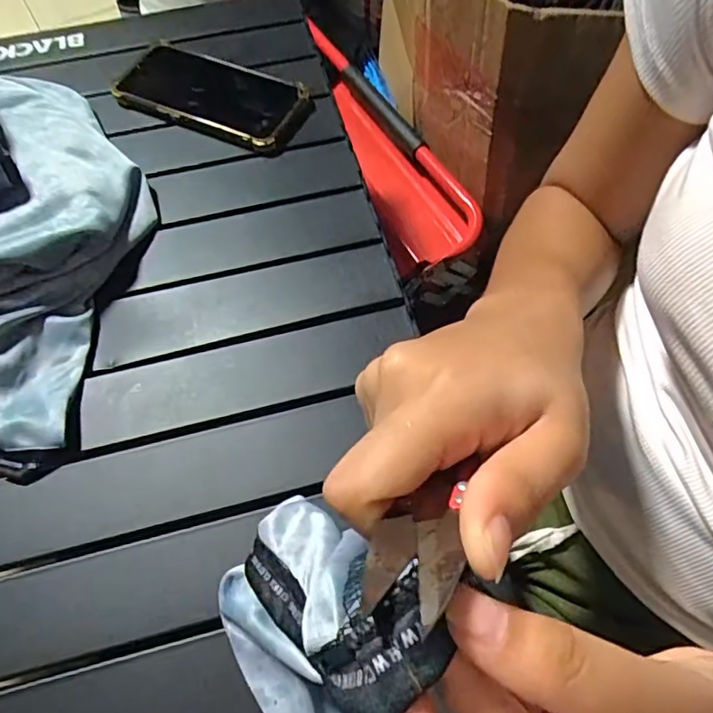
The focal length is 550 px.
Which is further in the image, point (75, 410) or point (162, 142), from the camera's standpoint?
point (162, 142)

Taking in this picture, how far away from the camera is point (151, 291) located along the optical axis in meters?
0.406

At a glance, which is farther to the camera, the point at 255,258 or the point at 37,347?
the point at 255,258

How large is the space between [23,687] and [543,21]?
0.604 meters

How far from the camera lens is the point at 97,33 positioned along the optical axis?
0.543 m

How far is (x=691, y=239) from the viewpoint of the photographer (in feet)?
0.758

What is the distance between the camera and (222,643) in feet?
0.975

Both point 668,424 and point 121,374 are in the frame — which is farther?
point 121,374

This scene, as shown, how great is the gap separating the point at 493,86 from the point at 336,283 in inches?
12.18

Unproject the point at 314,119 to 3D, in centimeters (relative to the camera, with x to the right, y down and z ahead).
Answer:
(-3.8, -21.5, 49.7)

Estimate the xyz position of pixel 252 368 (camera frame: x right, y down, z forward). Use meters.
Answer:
(-0.071, 0.008, 0.375)

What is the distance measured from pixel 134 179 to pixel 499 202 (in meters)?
0.437

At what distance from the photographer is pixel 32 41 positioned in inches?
21.03

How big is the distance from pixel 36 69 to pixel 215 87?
18.5 centimetres

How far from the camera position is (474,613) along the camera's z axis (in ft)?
0.409

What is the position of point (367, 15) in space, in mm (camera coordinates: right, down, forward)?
(20, -591, 950)

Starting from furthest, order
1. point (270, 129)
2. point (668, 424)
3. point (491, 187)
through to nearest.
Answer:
point (491, 187) > point (270, 129) > point (668, 424)

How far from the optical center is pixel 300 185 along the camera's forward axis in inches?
17.69

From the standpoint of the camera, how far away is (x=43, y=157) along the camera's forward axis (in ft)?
1.323

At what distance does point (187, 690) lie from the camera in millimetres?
289

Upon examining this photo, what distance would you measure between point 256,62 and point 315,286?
10.19 inches

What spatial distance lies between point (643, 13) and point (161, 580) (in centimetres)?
37.4

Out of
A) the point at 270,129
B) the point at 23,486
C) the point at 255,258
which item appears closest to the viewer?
the point at 23,486
